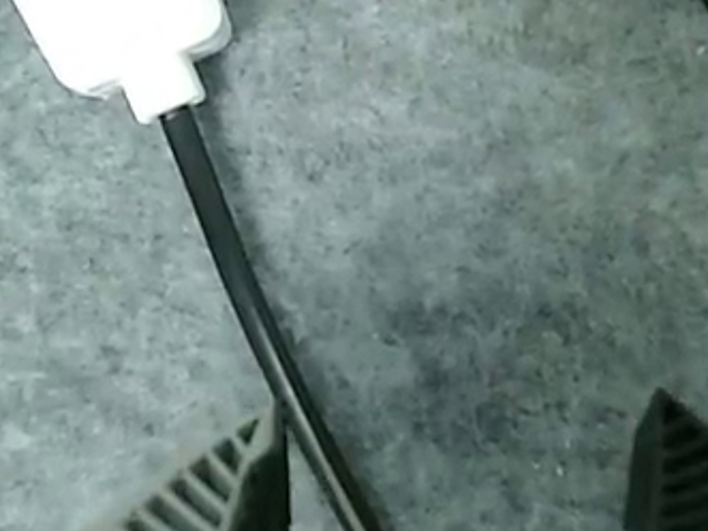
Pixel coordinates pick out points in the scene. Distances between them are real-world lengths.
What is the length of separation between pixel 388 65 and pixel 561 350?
0.056 meters

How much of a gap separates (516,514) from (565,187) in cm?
5.4

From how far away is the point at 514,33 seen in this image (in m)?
0.163

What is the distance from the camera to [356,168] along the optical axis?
0.532 feet

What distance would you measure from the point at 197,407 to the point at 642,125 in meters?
0.087

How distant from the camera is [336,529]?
0.154m

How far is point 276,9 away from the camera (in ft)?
0.548

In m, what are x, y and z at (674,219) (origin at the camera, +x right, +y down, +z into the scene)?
(0.053, -0.008, 0.157)

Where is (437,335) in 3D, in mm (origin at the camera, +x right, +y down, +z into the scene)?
(14, 11, 157)

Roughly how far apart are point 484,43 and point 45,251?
8.2 centimetres

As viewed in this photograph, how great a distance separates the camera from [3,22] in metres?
0.170

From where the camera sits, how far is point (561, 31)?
0.534 ft

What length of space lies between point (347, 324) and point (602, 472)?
47mm

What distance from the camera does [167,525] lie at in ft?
0.326

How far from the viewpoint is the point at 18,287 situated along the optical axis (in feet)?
0.537

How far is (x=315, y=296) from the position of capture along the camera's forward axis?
6.29 inches

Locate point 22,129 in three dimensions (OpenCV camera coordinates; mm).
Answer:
(-56, -23, 167)

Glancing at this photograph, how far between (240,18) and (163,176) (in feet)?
0.100
